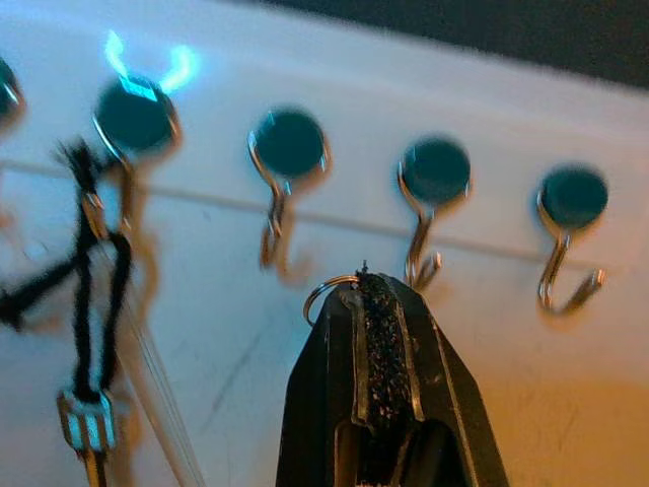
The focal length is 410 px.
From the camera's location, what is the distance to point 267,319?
0.118 m

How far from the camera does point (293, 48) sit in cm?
11.2

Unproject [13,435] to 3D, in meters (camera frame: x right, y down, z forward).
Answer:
(-0.087, 0.055, 0.113)

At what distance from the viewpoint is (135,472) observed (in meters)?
0.118

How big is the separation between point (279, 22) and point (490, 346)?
0.111m

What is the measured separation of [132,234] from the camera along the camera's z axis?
4.48 inches

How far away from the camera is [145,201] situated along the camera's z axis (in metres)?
0.113

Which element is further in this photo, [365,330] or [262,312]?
[262,312]

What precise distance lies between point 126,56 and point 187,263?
58 millimetres

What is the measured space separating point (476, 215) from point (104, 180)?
0.103 m

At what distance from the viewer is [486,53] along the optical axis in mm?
114

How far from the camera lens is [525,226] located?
0.119 metres

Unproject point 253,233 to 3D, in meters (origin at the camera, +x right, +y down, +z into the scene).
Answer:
(-0.021, -0.001, 0.116)

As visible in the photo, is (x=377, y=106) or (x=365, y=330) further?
(x=377, y=106)

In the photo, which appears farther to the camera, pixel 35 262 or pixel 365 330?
pixel 35 262

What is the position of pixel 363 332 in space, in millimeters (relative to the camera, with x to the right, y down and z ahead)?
(7, 19, 81)

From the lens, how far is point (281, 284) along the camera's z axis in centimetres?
11.8

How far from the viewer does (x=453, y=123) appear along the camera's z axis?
11.5 cm

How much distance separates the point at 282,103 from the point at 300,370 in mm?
72

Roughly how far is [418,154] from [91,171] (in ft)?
0.285

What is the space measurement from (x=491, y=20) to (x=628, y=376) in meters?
0.115
